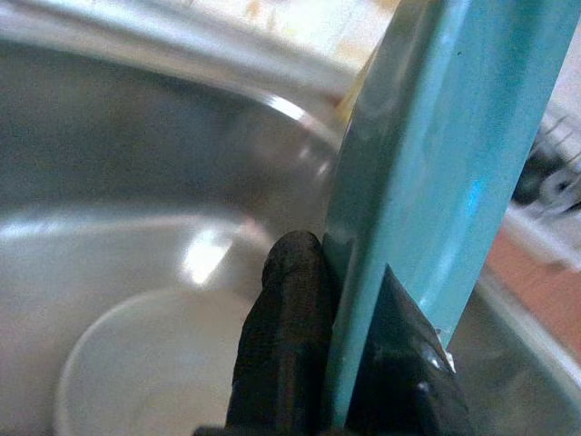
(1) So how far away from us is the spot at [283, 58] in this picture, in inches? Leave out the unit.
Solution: 15.1
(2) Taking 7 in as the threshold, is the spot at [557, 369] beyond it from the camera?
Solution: Yes.
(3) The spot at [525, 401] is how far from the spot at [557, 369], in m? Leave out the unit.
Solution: 0.030
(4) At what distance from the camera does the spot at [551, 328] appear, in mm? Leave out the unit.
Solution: 275
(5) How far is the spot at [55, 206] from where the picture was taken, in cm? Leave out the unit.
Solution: 28.1
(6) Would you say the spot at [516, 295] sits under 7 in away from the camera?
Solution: No.
